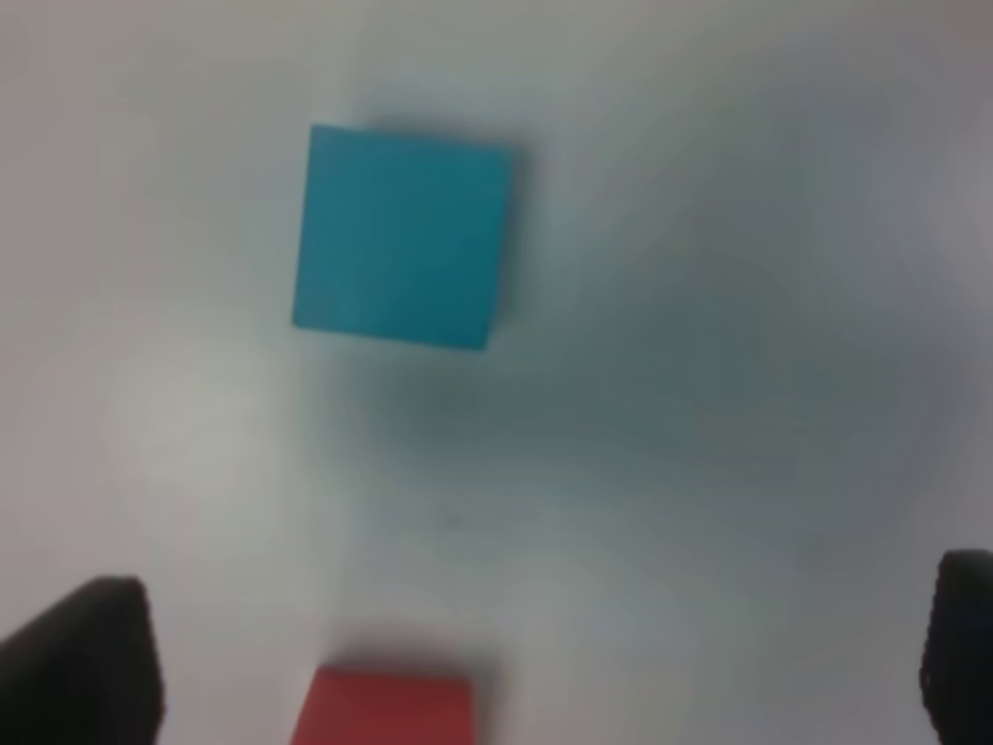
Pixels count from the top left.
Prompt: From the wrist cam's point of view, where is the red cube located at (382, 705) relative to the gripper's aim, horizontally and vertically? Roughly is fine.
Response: 3 cm left; 8 cm down

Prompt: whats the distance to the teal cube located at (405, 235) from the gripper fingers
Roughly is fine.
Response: 9 cm

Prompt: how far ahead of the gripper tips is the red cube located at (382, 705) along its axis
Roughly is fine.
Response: 7 cm

